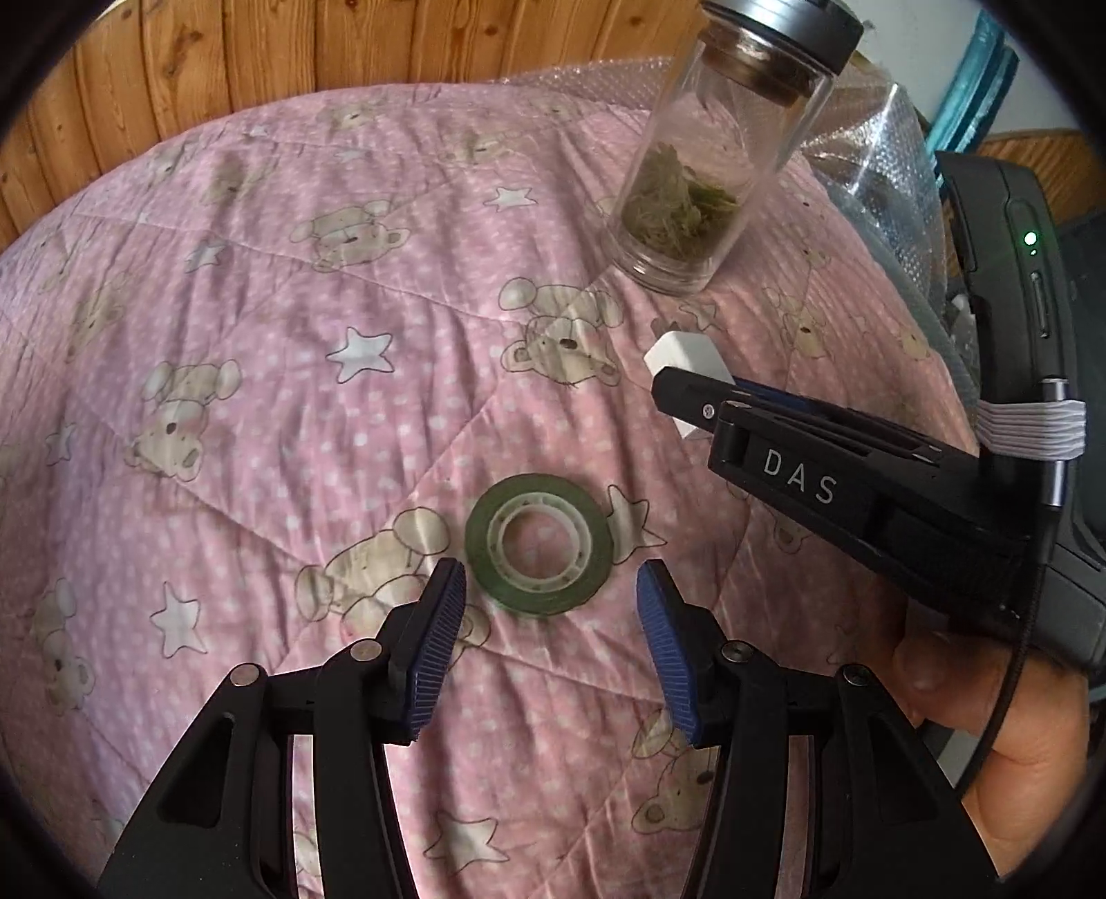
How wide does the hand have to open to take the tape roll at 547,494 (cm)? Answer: Around 4.9 cm across.
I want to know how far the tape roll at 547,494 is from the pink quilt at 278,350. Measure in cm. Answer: ~12.7 cm
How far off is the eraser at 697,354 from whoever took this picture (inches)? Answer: I'd estimate 6.6 in.
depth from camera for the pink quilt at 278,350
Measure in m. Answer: Approximately 0.150 m.
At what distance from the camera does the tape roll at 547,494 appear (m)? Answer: That's 0.145 m.
